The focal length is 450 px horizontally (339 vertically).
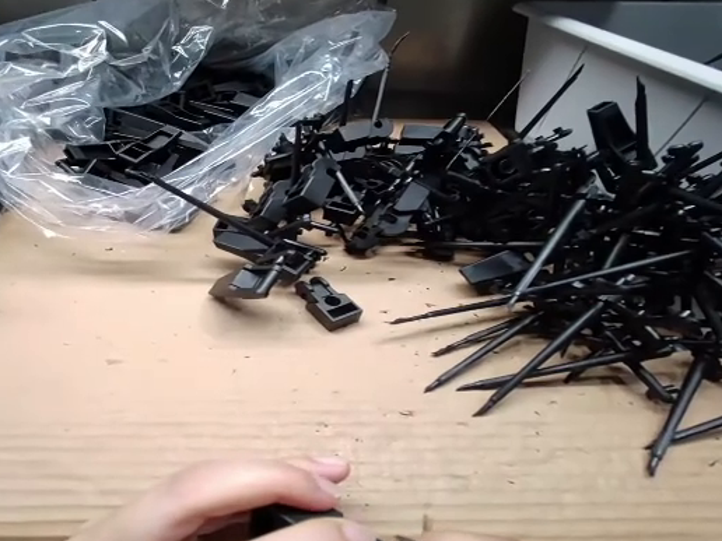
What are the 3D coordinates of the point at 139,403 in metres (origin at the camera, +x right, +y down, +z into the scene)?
(-0.095, 0.077, 0.173)

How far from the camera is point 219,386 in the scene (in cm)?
18.8

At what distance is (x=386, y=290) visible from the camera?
258mm

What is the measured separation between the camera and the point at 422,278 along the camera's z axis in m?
0.271

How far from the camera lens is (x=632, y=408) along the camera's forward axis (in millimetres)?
226

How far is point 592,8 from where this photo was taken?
45.1cm

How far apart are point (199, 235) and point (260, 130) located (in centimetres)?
9.4

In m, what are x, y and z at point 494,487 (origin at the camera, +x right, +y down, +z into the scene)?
(0.049, 0.110, 0.180)

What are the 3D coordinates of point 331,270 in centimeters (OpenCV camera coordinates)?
(-1.9, 0.0, 26.5)

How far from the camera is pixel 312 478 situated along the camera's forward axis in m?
0.121

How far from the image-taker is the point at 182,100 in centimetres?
35.8

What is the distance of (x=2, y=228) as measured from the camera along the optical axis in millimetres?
244

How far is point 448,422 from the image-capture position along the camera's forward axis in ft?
0.653

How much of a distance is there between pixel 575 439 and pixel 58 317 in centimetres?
24.9

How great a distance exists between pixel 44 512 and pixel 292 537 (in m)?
0.102
